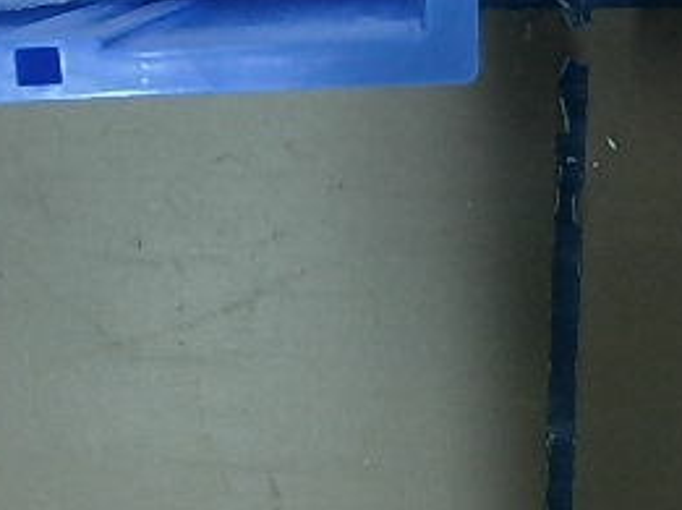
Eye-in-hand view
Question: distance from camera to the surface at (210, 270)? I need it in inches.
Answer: 17.1 in.

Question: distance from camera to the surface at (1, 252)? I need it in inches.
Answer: 17.2 in.

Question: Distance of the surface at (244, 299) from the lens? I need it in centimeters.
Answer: 43.6 cm.

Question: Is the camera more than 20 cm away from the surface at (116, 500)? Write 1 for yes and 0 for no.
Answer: 1

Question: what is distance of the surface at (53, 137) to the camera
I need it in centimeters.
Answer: 42.4 cm.

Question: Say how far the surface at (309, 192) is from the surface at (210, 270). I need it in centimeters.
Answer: 4.6 cm.

